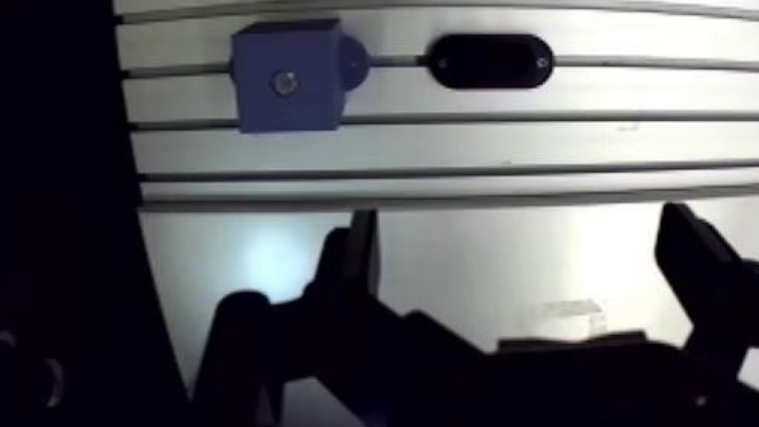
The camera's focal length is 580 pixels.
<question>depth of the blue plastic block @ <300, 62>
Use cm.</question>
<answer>40.7 cm.</answer>
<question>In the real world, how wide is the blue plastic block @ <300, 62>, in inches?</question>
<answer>3.1 in.</answer>
